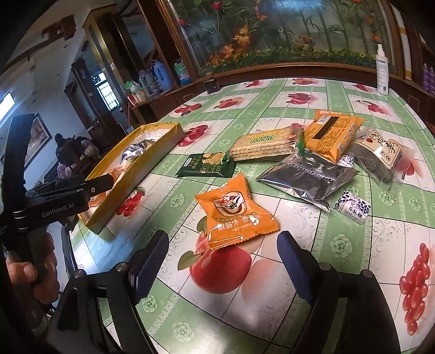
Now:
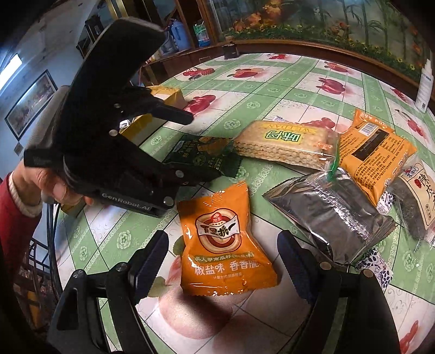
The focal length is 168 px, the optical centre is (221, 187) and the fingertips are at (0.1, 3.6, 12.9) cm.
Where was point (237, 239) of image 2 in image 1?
[243, 206]
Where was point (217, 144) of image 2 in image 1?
[216, 157]
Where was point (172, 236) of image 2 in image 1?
[194, 220]
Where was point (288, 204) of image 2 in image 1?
[273, 177]
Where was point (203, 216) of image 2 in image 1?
[216, 199]
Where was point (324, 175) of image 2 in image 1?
[295, 155]
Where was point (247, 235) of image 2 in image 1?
[250, 201]
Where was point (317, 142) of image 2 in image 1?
[285, 136]
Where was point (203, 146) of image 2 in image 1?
[206, 160]
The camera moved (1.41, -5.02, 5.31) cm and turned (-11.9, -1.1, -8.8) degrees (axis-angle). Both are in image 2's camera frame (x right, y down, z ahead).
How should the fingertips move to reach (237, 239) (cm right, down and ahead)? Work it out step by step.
In image 1: (243, 206)
Lens distortion: small
With the camera's turn undone = (243, 206) rotated by (11.9, 1.1, 8.8) degrees = (246, 175)
Parallax in y = 175 - 239 = -64 px
Pixels from centre = 175 - 187 = -12 px
Depth = (focal length * move down - pixels from centre * move ahead) / parallax = (168 * (-5.02) - (-12) * 5.31) / (-64) = (-843.36 - (-63.72)) / (-64) = -779.64 / (-64) = 12.2 cm
Right of the camera = (x - centre x) * depth / focal length = (237 - 221) * 12.2 / 168 = 1.2 cm
Down from the camera = (y - centre y) * depth / focal length = (239 - 187) * 12.2 / 168 = 3.8 cm
Offset = (right, down, depth) - fingertips = (1.2, 3.8, 12.2) - (0.1, 3.6, 12.9) = (1.1, 0.2, -0.7) cm
Between the fingers? yes
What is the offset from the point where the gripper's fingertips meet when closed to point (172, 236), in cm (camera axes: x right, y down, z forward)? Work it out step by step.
In image 1: (194, 220)
Lens distortion: small
With the camera's turn undone = (194, 220) rotated by (11.9, 1.1, 8.8) degrees = (196, 181)
Parallax in y = 181 - 236 = -55 px
Pixels from centre = 181 - 187 = -6 px
Depth = (focal length * move down - pixels from centre * move ahead) / parallax = (168 * (-5.02) - (-6) * 5.31) / (-55) = (-843.36 - (-31.86)) / (-55) = -811.5 / (-55) = 14.8 cm
Right of the camera: about -4.6 cm
Down from the camera: about 4.5 cm
Offset = (right, down, depth) - fingertips = (-4.6, 4.5, 14.8) - (0.1, 3.6, 12.9) = (-4.7, 0.9, 1.9) cm
Between the fingers? maybe
